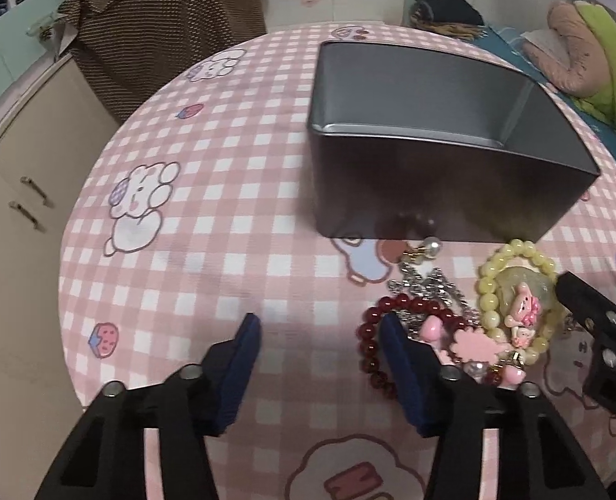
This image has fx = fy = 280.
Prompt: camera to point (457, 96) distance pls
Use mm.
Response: around 150 mm

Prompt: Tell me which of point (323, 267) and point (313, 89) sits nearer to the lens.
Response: point (313, 89)

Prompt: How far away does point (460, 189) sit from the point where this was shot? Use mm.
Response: around 105 mm

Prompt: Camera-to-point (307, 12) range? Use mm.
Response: around 1069 mm

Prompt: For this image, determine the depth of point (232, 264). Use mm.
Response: around 147 mm

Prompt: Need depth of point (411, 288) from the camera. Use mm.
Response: around 132 mm

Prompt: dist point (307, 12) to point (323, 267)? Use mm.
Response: around 1543 mm

